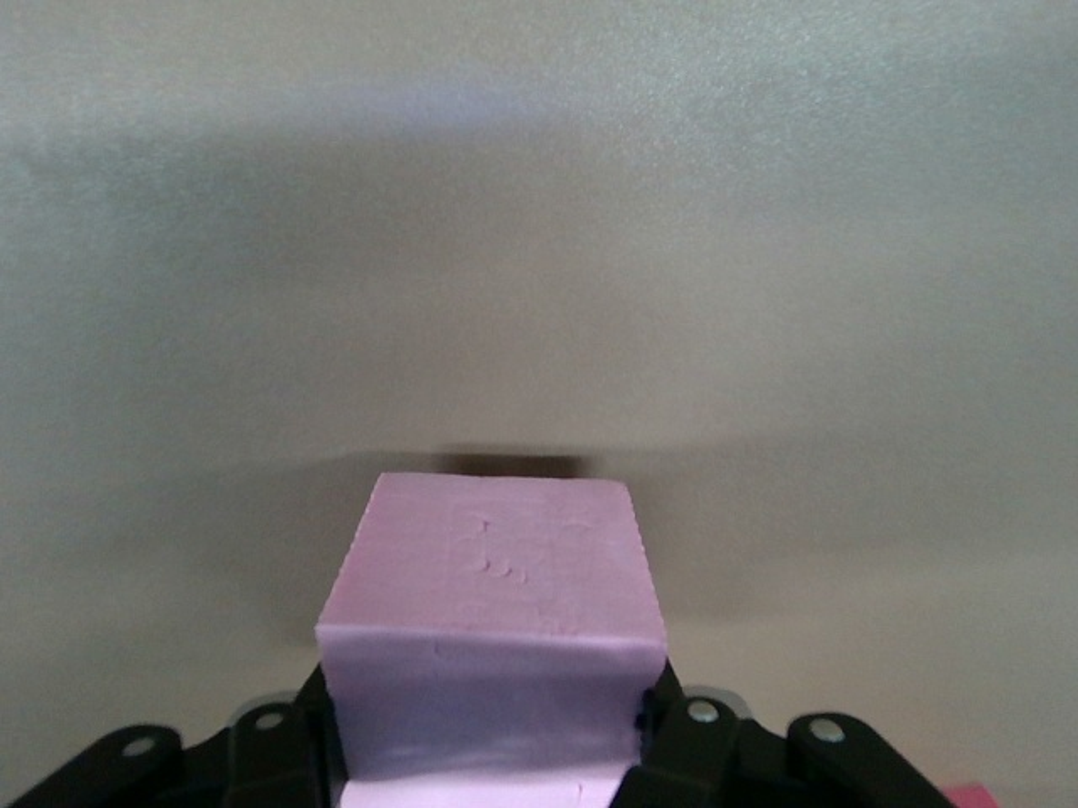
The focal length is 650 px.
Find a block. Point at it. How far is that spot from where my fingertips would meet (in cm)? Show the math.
Where the fingertips would meet: at (500, 643), depth ≈ 16.4 cm
Block: at (492, 635), depth ≈ 11.7 cm
Forward = object depth − fingertip depth = 11.7 − 16.4 = -4.7 cm
Right of the fingertips ≈ 0.2 cm
Down from the fingertips ≈ -1.9 cm
Total distance = √(forward² + right² + down²) = √((-4.7)² + 0.2² + (-1.9)²) = 5.1 cm
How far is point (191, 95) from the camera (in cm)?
15.0
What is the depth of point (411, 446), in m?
0.185
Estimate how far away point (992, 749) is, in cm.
24.1
